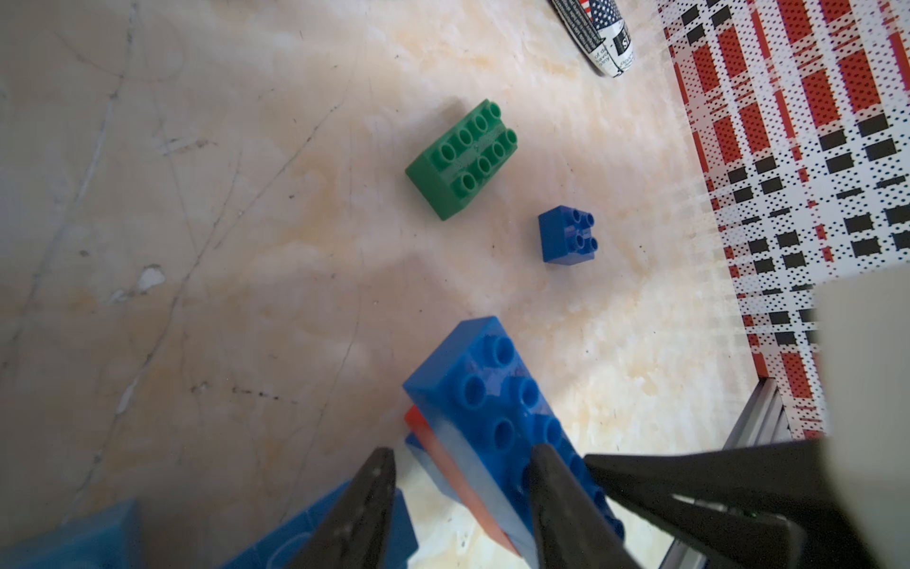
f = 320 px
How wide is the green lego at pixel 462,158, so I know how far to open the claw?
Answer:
3.0 centimetres.
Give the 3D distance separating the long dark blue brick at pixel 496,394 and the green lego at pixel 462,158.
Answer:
11.1 centimetres.
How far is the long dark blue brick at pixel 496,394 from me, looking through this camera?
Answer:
10.0 centimetres.
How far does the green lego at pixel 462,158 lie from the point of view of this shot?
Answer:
16.2 centimetres.
